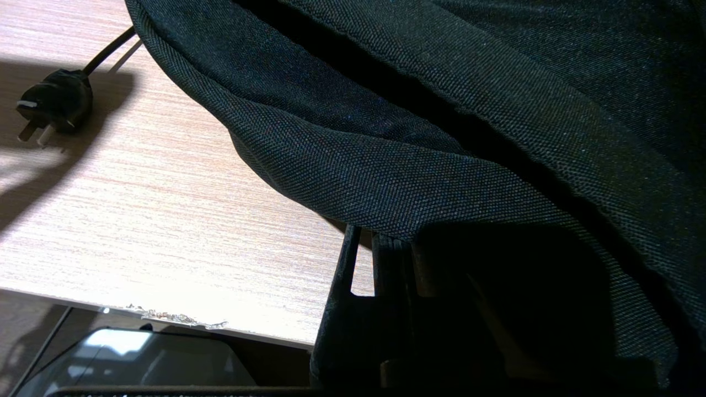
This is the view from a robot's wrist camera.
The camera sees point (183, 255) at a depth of 20 cm.
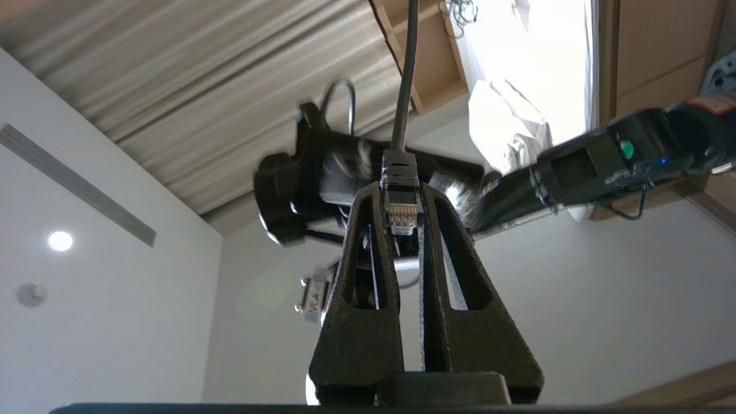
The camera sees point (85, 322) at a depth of 185 cm.
